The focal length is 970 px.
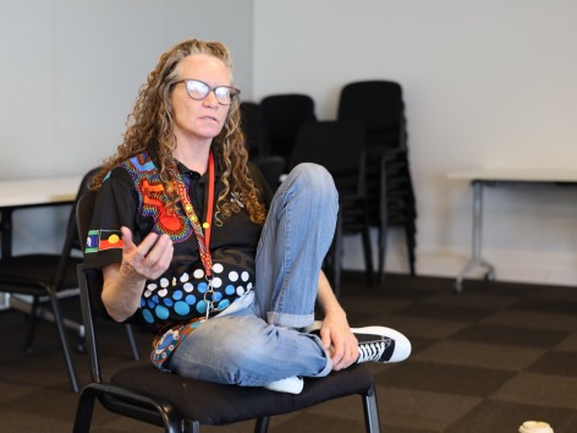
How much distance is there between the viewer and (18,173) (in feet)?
16.4

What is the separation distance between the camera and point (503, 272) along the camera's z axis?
6202 millimetres

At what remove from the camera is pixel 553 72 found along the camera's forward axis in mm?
5940

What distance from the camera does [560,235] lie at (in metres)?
6.02

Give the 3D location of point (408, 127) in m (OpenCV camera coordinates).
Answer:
(0.79, -0.58, 6.42)

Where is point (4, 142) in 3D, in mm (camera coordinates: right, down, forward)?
(-1447, -377, 4905)

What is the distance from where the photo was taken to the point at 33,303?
160 inches

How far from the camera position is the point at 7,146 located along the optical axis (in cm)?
493

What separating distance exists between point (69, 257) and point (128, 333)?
0.55 meters

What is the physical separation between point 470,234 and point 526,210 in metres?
0.39

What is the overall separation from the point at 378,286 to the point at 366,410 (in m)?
4.00

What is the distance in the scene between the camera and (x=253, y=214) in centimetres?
205

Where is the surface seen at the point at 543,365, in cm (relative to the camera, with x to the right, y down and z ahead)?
(102, 60, 393)

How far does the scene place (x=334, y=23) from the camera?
6613 mm

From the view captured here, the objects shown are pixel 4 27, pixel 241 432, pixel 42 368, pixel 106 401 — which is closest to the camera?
pixel 106 401

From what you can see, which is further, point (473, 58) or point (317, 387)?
point (473, 58)

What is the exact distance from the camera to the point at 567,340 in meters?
4.38

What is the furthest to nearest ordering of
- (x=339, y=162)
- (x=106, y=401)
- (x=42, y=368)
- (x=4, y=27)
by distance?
(x=339, y=162) > (x=4, y=27) > (x=42, y=368) > (x=106, y=401)

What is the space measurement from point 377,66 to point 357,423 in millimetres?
3770

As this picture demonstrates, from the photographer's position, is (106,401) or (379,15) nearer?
(106,401)

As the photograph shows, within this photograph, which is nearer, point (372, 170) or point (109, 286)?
point (109, 286)

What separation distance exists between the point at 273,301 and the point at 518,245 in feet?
14.8

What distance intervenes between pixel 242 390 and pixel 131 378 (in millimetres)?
218
